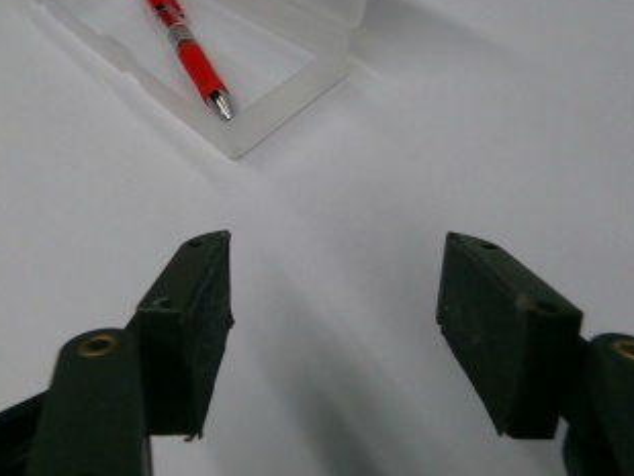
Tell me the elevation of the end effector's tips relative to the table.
1.4 in
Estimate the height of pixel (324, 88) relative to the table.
0.0 in
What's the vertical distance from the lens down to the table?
5.4 in
